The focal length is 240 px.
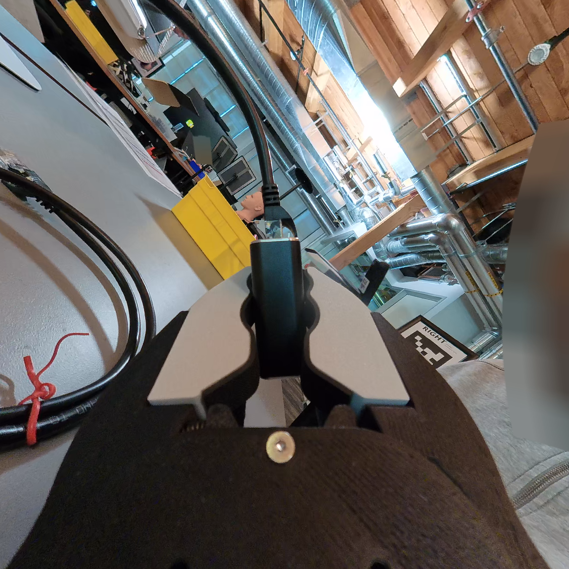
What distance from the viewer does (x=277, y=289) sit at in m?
0.099

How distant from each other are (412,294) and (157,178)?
4.170 m

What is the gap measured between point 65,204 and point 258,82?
6.359m

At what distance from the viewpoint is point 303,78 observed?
443.0cm

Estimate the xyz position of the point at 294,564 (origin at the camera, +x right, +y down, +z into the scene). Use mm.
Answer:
(2, 43, 36)

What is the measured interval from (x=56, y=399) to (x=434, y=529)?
0.118 metres

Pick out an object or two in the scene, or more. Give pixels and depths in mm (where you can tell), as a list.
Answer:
- red twist tie (35,400)
- tabletop (76,185): 218 mm
- black switch (275,307): 99 mm

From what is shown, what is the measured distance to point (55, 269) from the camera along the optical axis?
0.439ft

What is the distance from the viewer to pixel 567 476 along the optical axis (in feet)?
0.701

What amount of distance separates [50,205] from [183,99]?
278.4cm

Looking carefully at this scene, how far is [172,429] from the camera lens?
0.185 ft

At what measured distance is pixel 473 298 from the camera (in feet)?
9.058

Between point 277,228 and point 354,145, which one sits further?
point 354,145

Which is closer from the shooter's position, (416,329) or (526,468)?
(526,468)

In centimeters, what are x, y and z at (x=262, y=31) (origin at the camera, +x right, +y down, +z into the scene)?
(-43.5, -491.0, 463.9)

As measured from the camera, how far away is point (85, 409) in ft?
0.309

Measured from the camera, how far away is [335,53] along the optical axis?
2.396m

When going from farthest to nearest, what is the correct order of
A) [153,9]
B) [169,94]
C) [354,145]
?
[354,145]
[169,94]
[153,9]
